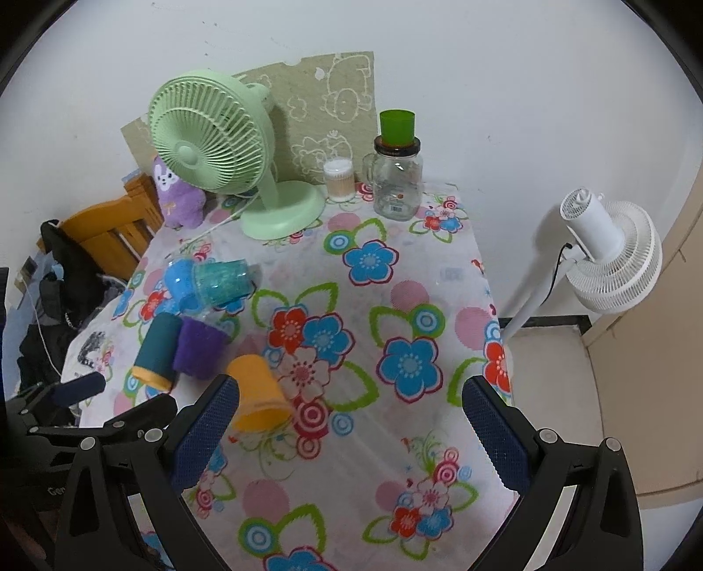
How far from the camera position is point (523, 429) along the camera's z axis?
6.7 cm

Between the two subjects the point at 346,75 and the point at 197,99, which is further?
the point at 346,75

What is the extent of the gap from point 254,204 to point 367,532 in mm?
570

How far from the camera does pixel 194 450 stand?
0.069 metres

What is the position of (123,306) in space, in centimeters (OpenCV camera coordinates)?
(-47.8, 1.2, 42.5)

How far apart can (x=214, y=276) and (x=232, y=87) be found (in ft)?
0.834

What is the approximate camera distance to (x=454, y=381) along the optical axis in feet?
0.968

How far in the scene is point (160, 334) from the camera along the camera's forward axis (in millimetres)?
315

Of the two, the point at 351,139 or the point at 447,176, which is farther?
the point at 447,176

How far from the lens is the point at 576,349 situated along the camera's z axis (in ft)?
3.160

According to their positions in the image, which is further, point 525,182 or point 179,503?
point 525,182

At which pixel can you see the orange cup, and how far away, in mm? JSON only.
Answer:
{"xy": [257, 393], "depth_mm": 247}

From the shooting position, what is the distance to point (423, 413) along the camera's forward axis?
27.9 cm

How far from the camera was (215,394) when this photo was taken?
0.297 feet

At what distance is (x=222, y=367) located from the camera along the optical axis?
33.4cm

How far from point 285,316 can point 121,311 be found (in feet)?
1.280

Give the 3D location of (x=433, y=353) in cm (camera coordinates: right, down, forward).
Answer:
(10.3, 6.5, 31.9)

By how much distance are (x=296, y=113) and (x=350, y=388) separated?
48.4 centimetres
